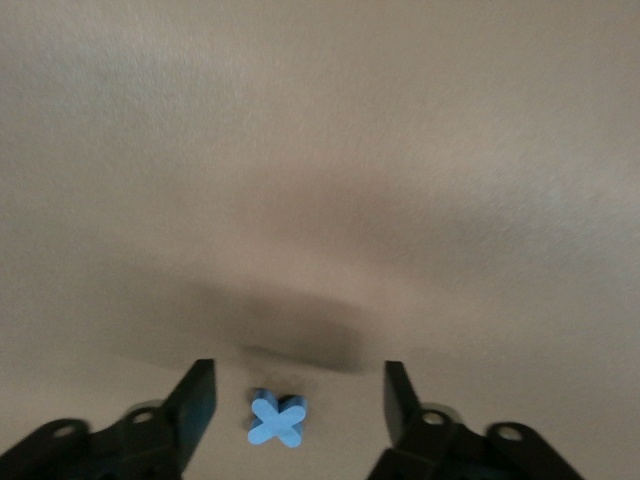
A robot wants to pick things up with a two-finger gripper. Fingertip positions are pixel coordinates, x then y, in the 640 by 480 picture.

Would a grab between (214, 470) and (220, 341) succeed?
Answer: No

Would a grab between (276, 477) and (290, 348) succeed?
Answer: Yes

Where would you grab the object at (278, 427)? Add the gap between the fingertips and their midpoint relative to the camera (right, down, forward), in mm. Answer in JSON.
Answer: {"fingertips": [[228, 407], [327, 425]], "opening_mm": 46, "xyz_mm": [-21, 79, 178]}

